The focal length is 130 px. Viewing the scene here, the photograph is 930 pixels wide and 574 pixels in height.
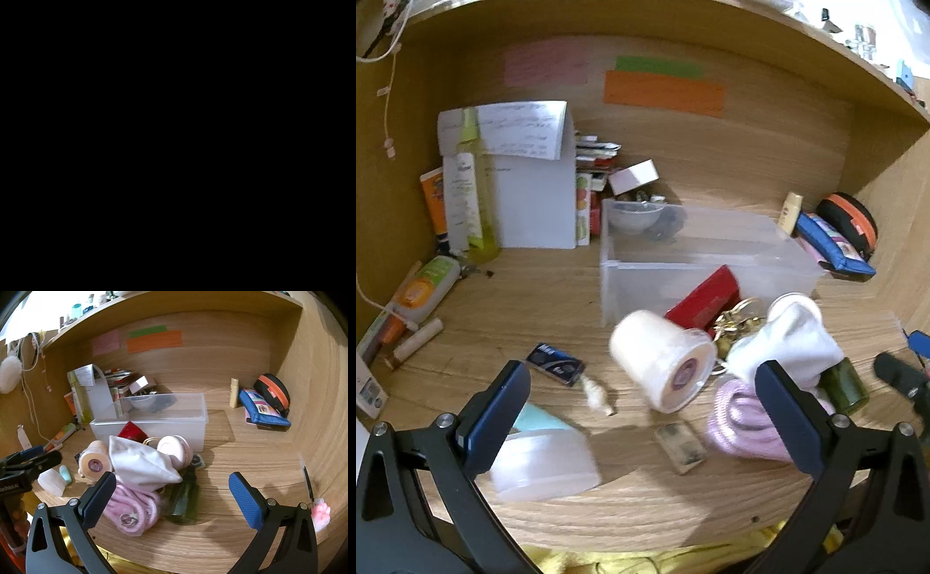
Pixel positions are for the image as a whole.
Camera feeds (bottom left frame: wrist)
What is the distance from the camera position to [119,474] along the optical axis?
0.176 meters

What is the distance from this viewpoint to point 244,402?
349 millimetres

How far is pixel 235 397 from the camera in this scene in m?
0.392

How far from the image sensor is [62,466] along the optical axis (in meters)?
0.246

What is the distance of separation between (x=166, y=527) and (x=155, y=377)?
18.29 inches

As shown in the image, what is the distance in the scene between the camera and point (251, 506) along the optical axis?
6.5 centimetres

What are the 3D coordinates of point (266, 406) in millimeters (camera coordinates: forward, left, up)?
(284, -249, 78)

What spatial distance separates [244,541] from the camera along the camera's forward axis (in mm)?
116

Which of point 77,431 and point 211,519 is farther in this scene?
point 77,431

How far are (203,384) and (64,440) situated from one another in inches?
21.03

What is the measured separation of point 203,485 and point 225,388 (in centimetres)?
36.7

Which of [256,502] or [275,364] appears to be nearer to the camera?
[256,502]

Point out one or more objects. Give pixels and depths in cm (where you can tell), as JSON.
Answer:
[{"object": "pink paw pen", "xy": [320, 513]}, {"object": "clear bin", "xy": [195, 419]}, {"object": "pink rope", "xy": [132, 509]}, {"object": "green bottle", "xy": [185, 500], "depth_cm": 15.4}]

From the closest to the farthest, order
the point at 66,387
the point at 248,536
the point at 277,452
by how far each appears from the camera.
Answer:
the point at 248,536, the point at 277,452, the point at 66,387

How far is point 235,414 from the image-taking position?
1.260 ft

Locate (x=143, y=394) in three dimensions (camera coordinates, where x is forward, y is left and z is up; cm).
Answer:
(43.9, 9.5, 14.3)

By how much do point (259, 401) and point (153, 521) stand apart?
365 millimetres

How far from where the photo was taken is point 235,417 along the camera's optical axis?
369mm
